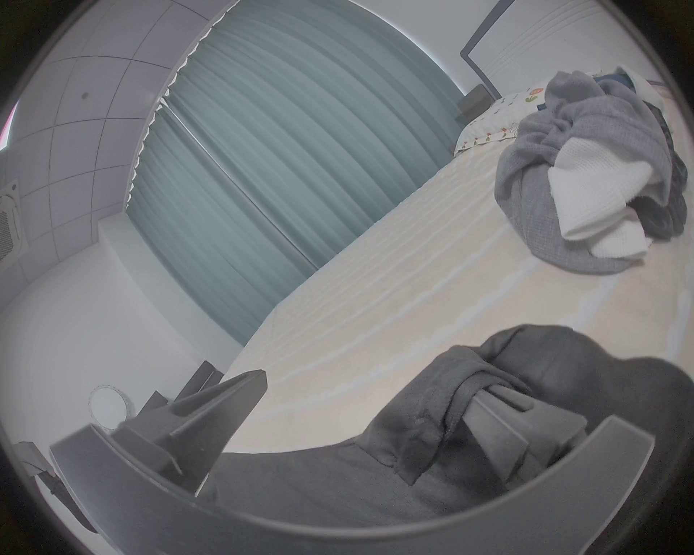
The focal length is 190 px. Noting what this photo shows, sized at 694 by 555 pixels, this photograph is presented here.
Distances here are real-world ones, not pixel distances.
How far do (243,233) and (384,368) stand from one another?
1.687 meters

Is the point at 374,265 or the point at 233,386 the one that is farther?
the point at 374,265

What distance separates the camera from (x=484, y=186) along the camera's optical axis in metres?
0.329

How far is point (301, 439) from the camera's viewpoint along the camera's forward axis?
0.184m

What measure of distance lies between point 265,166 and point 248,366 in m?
1.349

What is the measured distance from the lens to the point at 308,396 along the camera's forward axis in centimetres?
24.9

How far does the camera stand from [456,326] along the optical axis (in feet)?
0.551

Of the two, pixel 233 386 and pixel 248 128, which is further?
pixel 248 128

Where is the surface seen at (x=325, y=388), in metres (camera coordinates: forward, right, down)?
(0.239, -0.030, 0.155)

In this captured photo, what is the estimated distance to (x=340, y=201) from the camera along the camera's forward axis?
4.249 ft

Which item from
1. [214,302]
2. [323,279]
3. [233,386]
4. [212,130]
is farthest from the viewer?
[214,302]

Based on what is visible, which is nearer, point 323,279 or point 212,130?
point 323,279

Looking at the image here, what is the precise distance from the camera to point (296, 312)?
73.0cm

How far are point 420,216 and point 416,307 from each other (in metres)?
0.369

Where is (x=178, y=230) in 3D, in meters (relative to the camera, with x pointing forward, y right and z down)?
(1.577, -1.829, -0.512)

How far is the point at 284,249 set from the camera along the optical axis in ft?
4.984

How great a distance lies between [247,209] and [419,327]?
162.7 centimetres

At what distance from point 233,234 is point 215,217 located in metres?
0.244

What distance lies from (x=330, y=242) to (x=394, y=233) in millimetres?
921

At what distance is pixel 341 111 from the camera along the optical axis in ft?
3.286

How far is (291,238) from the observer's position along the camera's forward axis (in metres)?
1.471

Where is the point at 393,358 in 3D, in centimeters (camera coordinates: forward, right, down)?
(19.8, 5.3, 9.1)

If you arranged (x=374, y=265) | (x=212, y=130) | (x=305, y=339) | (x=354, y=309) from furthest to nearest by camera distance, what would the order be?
(x=212, y=130), (x=374, y=265), (x=305, y=339), (x=354, y=309)
